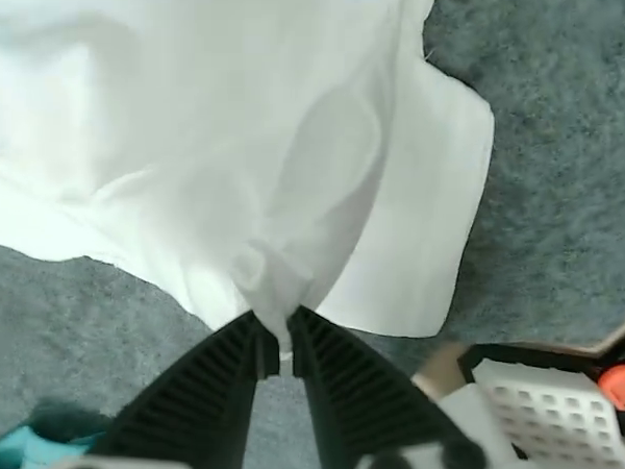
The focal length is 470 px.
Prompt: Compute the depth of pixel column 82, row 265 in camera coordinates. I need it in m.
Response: 0.211 m

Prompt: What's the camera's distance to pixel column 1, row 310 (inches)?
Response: 8.7 in

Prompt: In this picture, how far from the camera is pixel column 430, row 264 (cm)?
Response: 19.3 cm

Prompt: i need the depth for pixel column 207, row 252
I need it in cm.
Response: 18.6 cm

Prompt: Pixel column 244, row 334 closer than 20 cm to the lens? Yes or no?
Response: yes

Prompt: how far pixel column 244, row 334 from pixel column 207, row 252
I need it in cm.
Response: 7.7 cm

